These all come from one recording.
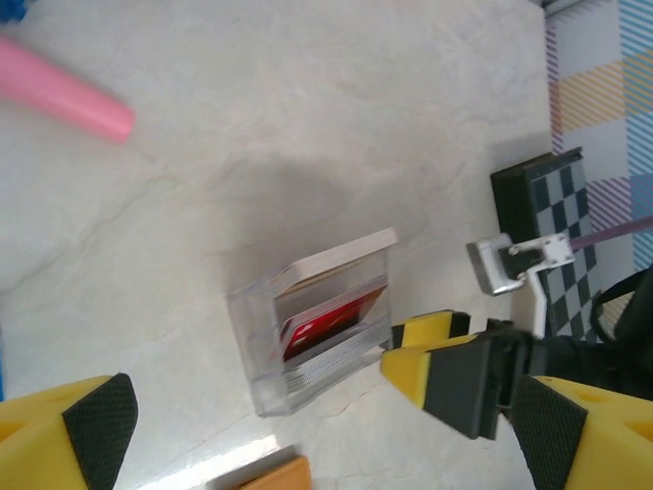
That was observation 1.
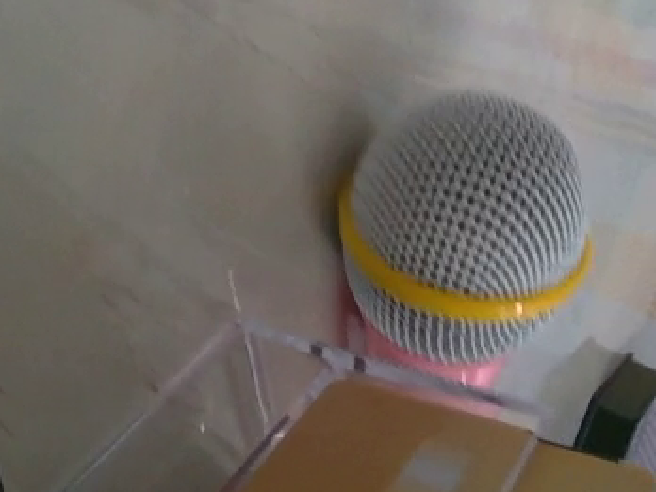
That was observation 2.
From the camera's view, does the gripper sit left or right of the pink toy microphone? left
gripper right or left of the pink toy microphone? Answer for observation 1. right
